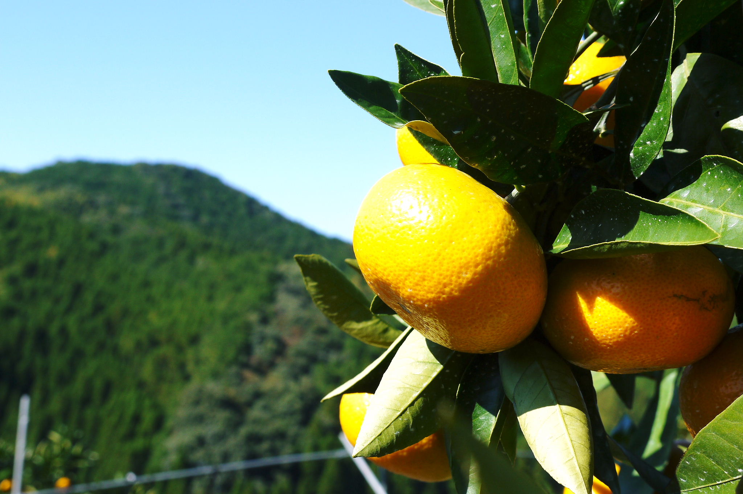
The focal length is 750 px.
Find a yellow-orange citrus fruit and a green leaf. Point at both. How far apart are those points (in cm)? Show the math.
Yellow-orange citrus fruit: at (450, 258), depth ≈ 25.9 cm
Green leaf: at (499, 126), depth ≈ 25.2 cm
Offset across the image ≈ 4.7 cm
Depth offset = 25.9 - 25.2 = 0.7 cm
Total distance = √(offset across the image² + depth offset²) = √(4.7² + 0.7²) = 4.8 cm
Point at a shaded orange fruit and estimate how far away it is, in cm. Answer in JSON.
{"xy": [638, 310], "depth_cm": 26.8}
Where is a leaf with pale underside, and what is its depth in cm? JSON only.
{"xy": [626, 227], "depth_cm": 23.8}
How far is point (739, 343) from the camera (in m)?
0.291
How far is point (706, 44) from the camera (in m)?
0.309
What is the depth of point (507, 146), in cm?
25.6
